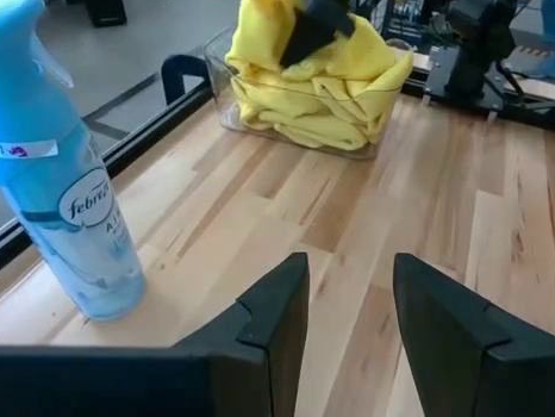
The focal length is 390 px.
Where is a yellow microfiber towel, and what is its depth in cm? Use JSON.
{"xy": [322, 100], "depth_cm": 47.2}
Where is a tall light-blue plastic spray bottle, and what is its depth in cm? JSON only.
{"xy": [36, 153], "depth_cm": 20.9}
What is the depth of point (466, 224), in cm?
44.3
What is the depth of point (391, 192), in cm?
47.3
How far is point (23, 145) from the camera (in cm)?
20.4
